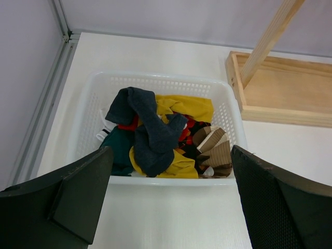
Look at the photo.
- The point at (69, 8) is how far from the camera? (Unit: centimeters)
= 64.4
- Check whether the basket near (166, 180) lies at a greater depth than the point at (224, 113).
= No
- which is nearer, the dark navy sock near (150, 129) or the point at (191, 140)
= dark navy sock near (150, 129)
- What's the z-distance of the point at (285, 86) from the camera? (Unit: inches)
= 26.5
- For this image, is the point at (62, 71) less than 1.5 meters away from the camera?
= Yes
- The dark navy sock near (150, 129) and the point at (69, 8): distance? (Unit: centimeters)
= 53.5
